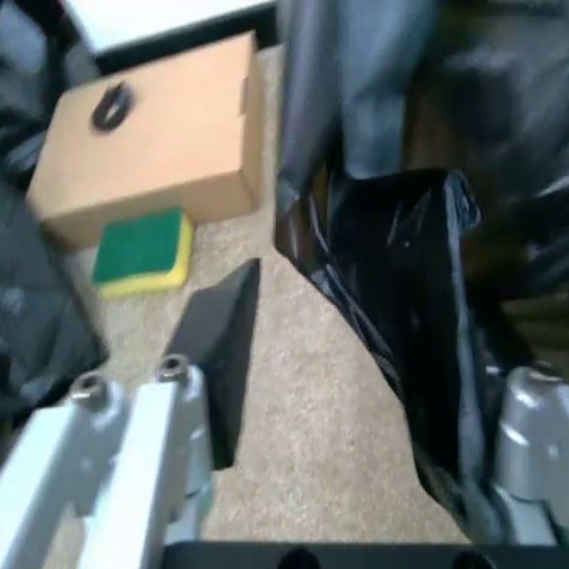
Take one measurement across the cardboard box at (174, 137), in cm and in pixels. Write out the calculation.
Actual size ≈ 30.1 cm
Edges: (37, 165), (263, 120)
Apparent size = sqrt((263 - 37)^2 + (165 - 120)^2) = 230 px
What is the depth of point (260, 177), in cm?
47.9
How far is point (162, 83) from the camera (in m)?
0.509
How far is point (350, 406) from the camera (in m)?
0.354
